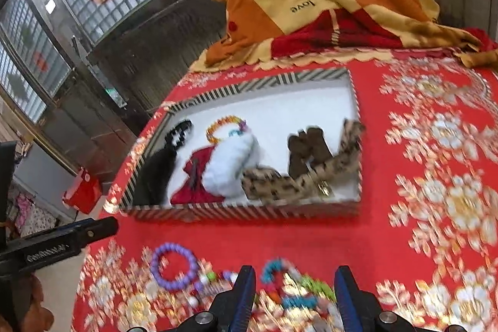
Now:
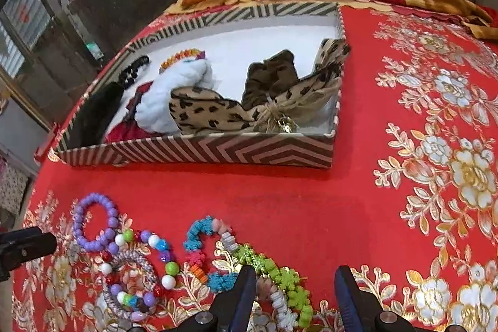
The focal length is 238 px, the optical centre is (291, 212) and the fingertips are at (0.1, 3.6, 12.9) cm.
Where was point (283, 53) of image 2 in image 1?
[315, 131]
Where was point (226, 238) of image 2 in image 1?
[292, 271]
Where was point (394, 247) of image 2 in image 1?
[406, 266]
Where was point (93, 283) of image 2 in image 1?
[177, 314]
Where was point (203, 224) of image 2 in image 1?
[274, 263]
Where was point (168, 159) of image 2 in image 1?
[237, 217]
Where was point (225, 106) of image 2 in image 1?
[281, 179]
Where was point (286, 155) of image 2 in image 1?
[327, 212]
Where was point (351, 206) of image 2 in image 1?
[374, 242]
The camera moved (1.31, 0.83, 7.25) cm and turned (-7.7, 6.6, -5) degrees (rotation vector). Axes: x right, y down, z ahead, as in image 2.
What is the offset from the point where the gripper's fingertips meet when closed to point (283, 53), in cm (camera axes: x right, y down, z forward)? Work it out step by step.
Same point in image 1: (315, 131)
Lens distortion: too large to triangulate
Depth by eye ≈ 15.8 cm
Right of the camera ≈ -0.7 cm
Down from the camera ≈ -12.6 cm
From the fingertips = (right, down, depth) − fingertips = (-0.7, -12.6, 15.8) − (0.1, 3.6, 12.9) = (-0.8, -16.2, 2.9) cm
Between the fingers? no
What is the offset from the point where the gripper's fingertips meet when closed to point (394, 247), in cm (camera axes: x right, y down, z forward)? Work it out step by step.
Same point in image 1: (406, 266)
Lens distortion: too large to triangulate
Depth by eye ≈ 13.6 cm
Right of the camera ≈ 6.4 cm
Down from the camera ≈ 2.2 cm
From the fingertips = (right, down, depth) − fingertips = (6.4, 2.2, 13.6) − (0.1, 3.6, 12.9) = (6.3, -1.4, 0.7) cm
Between the fingers? no
